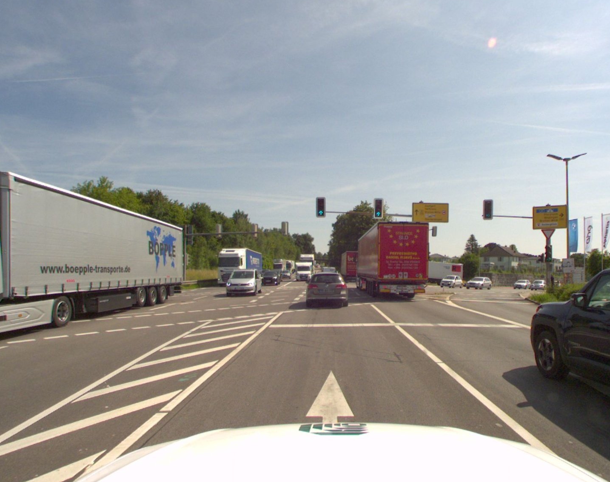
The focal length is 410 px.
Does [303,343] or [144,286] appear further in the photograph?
[144,286]

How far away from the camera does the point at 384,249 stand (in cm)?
2030

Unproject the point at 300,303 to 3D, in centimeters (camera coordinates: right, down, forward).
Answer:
(-15, 290, 1916)

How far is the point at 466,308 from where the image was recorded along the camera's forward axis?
1656 cm

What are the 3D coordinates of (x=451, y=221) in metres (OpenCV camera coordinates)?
(10.08, -1.30, 27.74)

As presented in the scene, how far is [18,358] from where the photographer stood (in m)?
8.00

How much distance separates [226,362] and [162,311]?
35.7 ft

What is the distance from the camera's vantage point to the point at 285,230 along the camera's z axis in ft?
127

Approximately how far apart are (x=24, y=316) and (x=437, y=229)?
3727 centimetres

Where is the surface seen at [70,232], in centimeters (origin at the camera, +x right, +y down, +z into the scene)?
(-701, -21, 1288)

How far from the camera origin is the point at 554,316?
213 inches

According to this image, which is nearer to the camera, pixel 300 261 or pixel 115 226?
pixel 115 226

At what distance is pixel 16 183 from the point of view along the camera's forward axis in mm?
10921

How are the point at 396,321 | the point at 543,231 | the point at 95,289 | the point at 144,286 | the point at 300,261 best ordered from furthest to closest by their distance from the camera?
1. the point at 300,261
2. the point at 543,231
3. the point at 144,286
4. the point at 95,289
5. the point at 396,321

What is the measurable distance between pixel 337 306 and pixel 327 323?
5.55 m

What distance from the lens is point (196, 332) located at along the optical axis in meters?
10.5

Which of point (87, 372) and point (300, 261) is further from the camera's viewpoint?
point (300, 261)

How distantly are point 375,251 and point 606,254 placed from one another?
35.4 m

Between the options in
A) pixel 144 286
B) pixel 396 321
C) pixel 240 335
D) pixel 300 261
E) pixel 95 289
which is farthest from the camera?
pixel 300 261

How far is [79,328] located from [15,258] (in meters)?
2.58

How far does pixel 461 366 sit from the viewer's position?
6.30 m

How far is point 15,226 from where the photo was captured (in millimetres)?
10814

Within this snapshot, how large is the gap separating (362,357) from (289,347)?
5.60 feet
